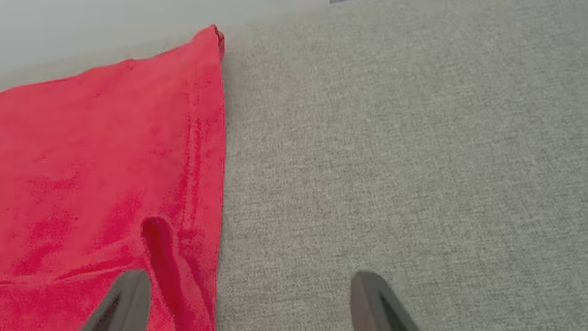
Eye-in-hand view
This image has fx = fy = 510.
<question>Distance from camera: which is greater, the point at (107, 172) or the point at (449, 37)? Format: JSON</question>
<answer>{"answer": "point at (449, 37)"}</answer>
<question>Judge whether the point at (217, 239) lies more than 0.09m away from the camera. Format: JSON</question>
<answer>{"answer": true}</answer>
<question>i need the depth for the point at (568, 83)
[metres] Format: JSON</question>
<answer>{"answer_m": 0.259}</answer>
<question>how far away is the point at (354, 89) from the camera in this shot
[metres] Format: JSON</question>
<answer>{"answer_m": 0.271}</answer>
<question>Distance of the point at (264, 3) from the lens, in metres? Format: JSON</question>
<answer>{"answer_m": 0.523}</answer>
